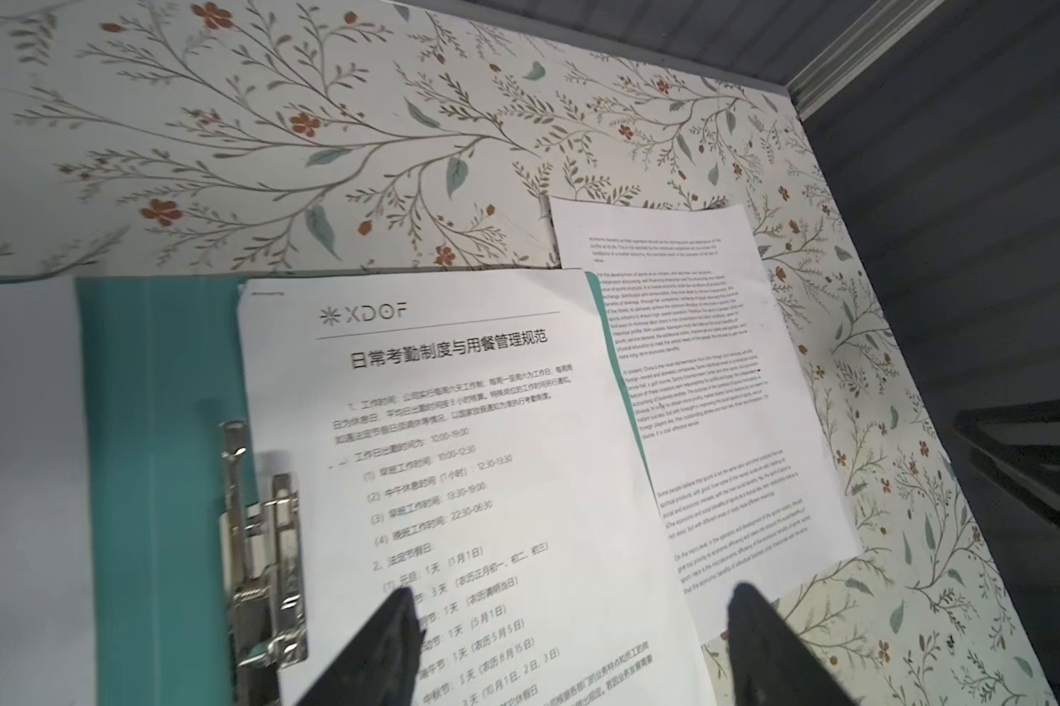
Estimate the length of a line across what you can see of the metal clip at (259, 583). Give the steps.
Actual size ≈ 3.2 cm
Opposite edges: (225, 585), (302, 581)
Size in the image = √((302 - 225)² + (585 - 581)²) = 77 px
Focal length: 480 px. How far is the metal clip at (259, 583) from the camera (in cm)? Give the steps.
Distance = focal length · actual size / size in the image = 480 · 3.2 / 77 = 19.9 cm
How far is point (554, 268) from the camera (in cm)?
34.4
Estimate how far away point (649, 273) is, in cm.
38.6
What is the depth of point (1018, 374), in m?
0.520
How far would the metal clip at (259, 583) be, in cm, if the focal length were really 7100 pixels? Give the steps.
Distance = focal length · actual size / size in the image = 7100 · 3.2 / 77 = 295.1 cm
